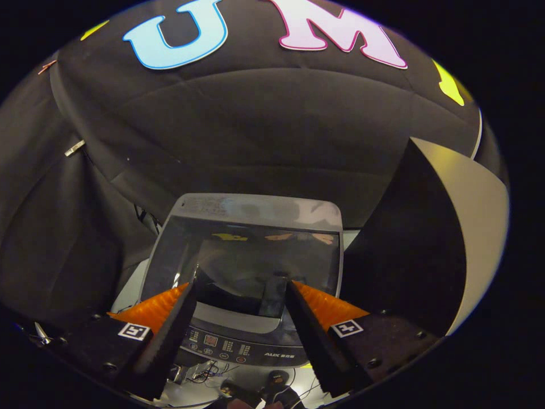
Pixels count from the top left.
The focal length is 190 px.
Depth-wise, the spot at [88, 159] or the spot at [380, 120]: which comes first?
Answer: The spot at [380, 120]
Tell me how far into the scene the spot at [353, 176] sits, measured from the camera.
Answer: 300 mm
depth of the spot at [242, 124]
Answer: 221 mm
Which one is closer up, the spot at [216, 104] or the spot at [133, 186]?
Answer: The spot at [216, 104]
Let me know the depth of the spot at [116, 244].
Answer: 359 mm
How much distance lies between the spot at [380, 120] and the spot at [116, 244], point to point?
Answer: 635 mm
